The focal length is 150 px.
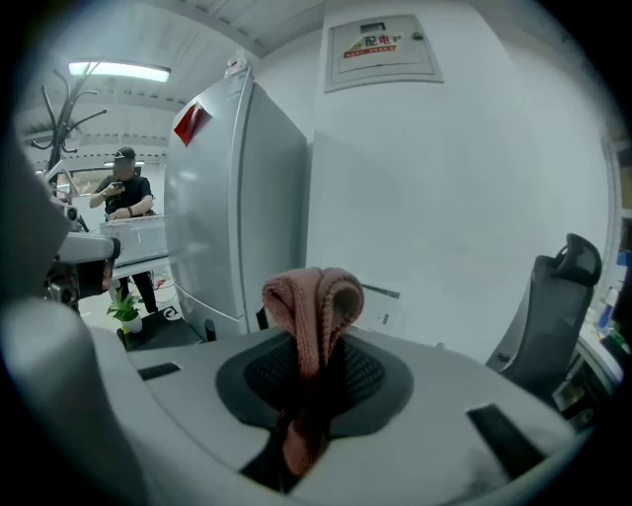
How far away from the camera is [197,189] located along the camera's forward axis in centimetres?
38.6

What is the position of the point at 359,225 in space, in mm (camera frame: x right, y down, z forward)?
(153, -86, 514)

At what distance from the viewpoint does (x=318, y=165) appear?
1.792 feet

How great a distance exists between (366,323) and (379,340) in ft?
1.774

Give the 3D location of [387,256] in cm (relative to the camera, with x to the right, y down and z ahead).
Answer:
(24.5, 2.2, 48.5)

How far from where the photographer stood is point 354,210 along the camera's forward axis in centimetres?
51.4

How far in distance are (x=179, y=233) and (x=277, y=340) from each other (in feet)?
2.226

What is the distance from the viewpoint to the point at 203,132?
337mm

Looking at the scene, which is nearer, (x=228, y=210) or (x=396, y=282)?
(x=228, y=210)

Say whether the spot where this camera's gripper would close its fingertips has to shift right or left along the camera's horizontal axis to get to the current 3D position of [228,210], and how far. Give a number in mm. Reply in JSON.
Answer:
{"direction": "left", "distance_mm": 236}

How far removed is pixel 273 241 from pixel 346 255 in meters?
0.310

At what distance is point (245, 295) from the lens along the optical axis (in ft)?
1.602

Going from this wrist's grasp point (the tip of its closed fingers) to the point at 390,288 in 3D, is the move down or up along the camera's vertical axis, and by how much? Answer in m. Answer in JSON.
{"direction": "down", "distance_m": 0.085}

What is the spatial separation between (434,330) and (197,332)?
106.7cm

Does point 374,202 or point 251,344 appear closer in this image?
point 251,344

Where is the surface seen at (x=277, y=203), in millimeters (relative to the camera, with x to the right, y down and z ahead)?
(-166, -201, 607)

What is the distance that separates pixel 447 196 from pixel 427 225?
0.379 ft

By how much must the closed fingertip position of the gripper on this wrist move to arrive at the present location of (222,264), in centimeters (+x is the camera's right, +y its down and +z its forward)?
(-28.6, -0.8, 30.9)

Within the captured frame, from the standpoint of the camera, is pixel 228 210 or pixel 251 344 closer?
pixel 251 344

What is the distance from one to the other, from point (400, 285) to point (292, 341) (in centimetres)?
50.6

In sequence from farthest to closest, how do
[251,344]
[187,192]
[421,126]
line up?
[187,192]
[421,126]
[251,344]

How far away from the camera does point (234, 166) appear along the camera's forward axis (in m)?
0.350

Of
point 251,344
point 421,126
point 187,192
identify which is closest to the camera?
point 251,344

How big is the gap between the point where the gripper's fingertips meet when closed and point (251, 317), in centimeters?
54.0

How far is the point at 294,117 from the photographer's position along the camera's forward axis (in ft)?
1.910

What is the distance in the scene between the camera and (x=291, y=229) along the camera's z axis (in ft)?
2.553

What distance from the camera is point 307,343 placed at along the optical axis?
7.9cm
